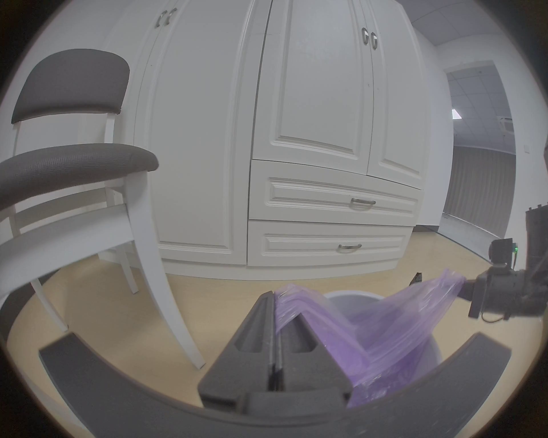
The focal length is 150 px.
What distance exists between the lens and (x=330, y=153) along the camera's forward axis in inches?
16.83

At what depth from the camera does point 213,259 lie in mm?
507

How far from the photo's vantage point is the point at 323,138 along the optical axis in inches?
16.12

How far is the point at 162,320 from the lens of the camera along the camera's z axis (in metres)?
0.32

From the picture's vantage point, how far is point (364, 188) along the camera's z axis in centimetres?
46.9

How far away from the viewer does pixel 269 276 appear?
567mm

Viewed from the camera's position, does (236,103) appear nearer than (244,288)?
Yes

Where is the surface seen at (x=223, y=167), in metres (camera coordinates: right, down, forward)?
(-0.148, -0.153, 0.407)

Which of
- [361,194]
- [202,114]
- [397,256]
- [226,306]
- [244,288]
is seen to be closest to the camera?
[202,114]

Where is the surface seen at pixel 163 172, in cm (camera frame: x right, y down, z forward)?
(-34.5, -14.9, 38.7)

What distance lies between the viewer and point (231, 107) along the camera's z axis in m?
0.35

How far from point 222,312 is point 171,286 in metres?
0.24

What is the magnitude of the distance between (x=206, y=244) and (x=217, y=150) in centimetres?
31.5

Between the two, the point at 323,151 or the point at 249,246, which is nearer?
the point at 323,151

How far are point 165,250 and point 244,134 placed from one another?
493mm

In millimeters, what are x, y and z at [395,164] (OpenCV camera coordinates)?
(484, -218, 461)

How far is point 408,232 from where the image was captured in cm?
57.7

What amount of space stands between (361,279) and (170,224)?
32.34 inches

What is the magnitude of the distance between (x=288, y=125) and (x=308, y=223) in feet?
1.04

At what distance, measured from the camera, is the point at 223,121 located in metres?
0.36

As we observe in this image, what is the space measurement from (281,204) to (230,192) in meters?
0.16

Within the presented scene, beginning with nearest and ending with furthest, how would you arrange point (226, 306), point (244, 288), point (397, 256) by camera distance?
point (226, 306), point (244, 288), point (397, 256)

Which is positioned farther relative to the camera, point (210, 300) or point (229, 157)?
point (210, 300)
